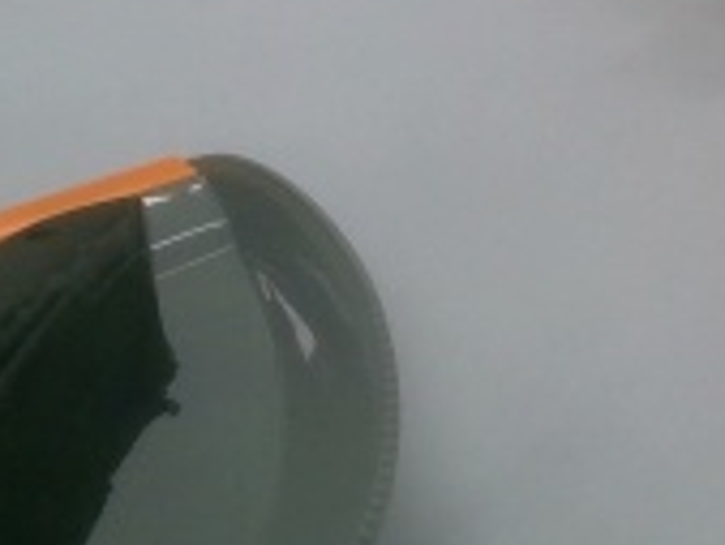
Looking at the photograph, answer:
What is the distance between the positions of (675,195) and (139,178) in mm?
149

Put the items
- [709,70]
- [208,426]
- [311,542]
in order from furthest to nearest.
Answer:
1. [709,70]
2. [208,426]
3. [311,542]

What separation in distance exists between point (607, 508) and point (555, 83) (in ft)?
0.523

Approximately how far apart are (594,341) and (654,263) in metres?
0.036

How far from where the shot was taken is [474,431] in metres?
0.201

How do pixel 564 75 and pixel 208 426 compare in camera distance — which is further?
pixel 564 75

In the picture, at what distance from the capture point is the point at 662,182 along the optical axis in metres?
0.268

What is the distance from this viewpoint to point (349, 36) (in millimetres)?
314

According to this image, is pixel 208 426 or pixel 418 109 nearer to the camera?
pixel 208 426

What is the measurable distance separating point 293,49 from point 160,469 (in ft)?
0.533

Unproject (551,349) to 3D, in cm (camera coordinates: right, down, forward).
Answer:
(4.5, 1.8, 21.9)

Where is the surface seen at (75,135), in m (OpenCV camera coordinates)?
(-0.078, -0.038, 0.266)

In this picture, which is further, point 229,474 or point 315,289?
point 315,289

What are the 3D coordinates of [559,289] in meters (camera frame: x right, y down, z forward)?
(0.050, 0.004, 0.233)

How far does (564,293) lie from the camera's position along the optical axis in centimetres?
23.2

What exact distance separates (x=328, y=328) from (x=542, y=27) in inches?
6.79

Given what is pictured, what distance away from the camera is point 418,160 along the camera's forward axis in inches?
10.51

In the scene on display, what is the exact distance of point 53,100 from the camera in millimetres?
277

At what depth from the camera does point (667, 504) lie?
0.190 metres

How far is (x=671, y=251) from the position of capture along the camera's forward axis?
0.806ft

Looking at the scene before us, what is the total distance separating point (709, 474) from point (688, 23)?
0.681ft

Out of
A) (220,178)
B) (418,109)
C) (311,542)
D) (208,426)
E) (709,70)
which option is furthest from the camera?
(709,70)

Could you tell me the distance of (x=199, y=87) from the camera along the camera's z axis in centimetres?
28.7
